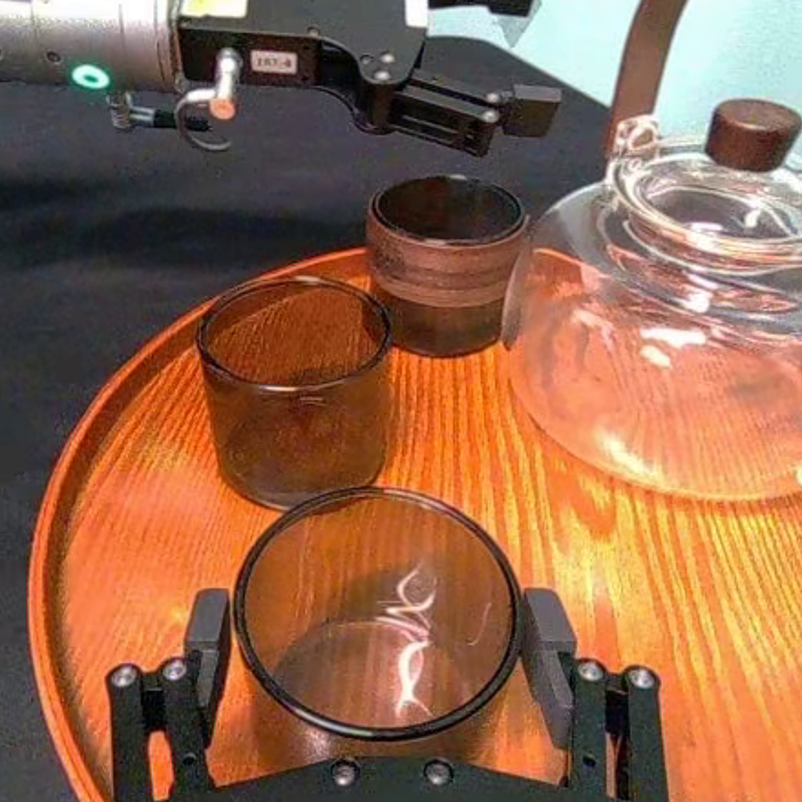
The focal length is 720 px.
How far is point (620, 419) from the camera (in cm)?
25.0
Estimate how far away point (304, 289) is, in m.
0.275
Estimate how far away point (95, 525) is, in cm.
25.5
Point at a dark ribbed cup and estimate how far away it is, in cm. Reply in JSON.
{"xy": [444, 260], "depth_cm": 29.6}
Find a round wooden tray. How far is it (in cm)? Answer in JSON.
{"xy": [130, 548], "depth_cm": 24.7}
